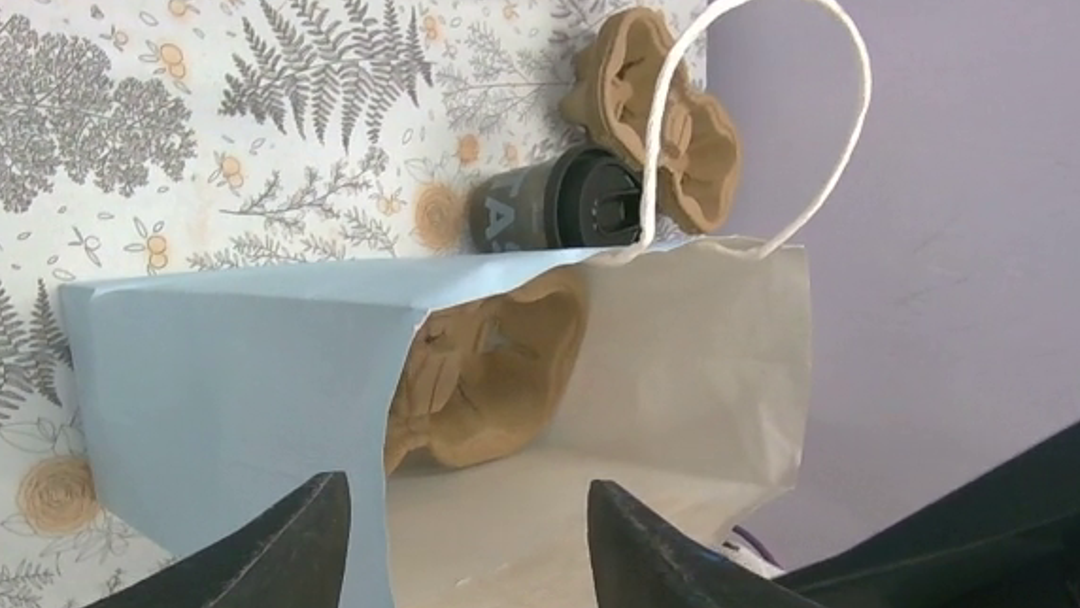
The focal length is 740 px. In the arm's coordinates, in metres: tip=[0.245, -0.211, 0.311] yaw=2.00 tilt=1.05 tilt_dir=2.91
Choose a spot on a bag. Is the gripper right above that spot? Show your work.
Bag: at (233, 384)
Spot straight below the gripper: (21, 389)
Offset right in the image ≈ 0.010 m
Offset up in the image ≈ 0.014 m
Image right, in the arm's axes = (cos(yaw), sin(yaw)) = (cos(2.00), sin(2.00)) = (-0.416, 0.909)
Image up, in the arm's axes = (-sin(yaw), cos(yaw)) = (-0.909, -0.416)
Move = offset right * image right + offset up * image up = 0.010 * (-0.416, 0.909) + 0.014 * (-0.909, -0.416) = (-0.017, 0.003) m
Goal = tip + move = (0.245, -0.211) + (-0.017, 0.003) = (0.228, -0.208) m
Length of the move = sqrt((-0.017)^2 + 0.003^2) = 0.017 m
Lined up (within 0.02 m)? 0.017 < 0.02, so yes
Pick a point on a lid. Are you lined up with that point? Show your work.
Lid: at (597, 191)
Spot straight below the gripper: (21, 389)
Offset right in the image ≈ 0.295 m
Offset up in the image ≈ 0.112 m
Image right, in the arm's axes = (cos(yaw), sin(yaw)) = (cos(2.00), sin(2.00)) = (-0.416, 0.909)
Image up, in the arm's axes = (-sin(yaw), cos(yaw)) = (-0.909, -0.416)
Move = offset right * image right + offset up * image up = 0.295 * (-0.416, 0.909) + 0.112 * (-0.909, -0.416) = (-0.225, 0.222) m
Goal = tip + move = (0.245, -0.211) + (-0.225, 0.222) = (0.020, 0.011) m
Length of the move = sqrt((-0.225)^2 + 0.222^2) = 0.316 m
Lined up (within 0.02 m)? 0.316 >= 0.02, so no
